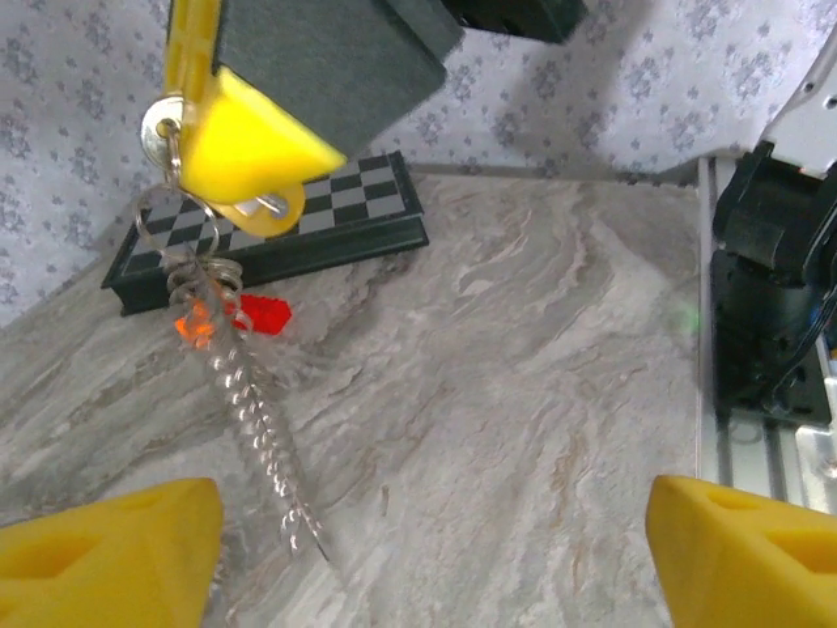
how much distance between gripper fingers and the red block near 264,313
In m, please.
0.443
What distance separates the key near 258,211 from the camera? In m, please.
0.142
In this picture, the key near 258,211 is left of the gripper or right?
left
Vertical misalignment, gripper frame, to the key near 258,211: how much and which way? In m, please. Use signs: + is up.
0.036
